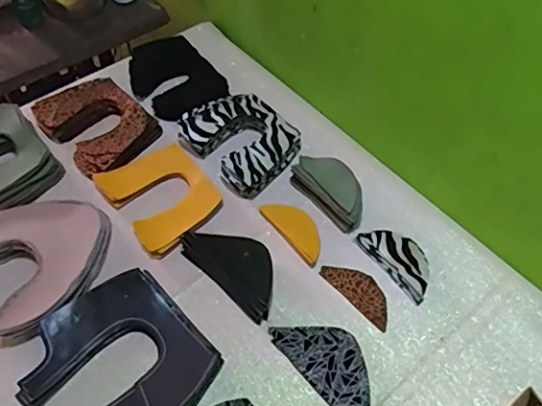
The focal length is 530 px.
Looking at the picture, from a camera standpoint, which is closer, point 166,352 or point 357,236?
point 166,352

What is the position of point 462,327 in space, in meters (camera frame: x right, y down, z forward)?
(0.237, 0.153, 0.653)

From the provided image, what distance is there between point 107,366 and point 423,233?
0.44 meters

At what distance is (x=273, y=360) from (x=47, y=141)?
0.49m

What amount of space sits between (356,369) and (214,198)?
0.950 feet

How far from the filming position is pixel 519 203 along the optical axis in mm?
652

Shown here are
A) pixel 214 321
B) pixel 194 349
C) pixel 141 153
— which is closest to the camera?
pixel 194 349

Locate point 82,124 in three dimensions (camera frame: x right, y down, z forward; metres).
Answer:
(-0.291, -0.121, 0.834)

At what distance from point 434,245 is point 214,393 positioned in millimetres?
342

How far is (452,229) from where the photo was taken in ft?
2.42

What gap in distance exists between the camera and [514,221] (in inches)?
26.50

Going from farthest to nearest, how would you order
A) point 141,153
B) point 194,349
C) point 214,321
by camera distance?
point 141,153, point 214,321, point 194,349

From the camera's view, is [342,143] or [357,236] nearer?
[357,236]

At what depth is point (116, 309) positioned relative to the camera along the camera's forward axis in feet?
2.05

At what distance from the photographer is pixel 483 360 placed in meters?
0.63

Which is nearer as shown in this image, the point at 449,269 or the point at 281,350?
the point at 281,350

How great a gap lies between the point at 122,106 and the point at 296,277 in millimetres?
388

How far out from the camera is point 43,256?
0.66 metres

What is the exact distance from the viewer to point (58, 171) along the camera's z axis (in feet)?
2.51

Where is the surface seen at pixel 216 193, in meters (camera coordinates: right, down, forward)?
(-0.074, -0.012, 0.732)

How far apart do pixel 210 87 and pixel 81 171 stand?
24.4cm

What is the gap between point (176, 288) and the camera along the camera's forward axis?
686mm

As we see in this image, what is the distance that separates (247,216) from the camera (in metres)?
0.74
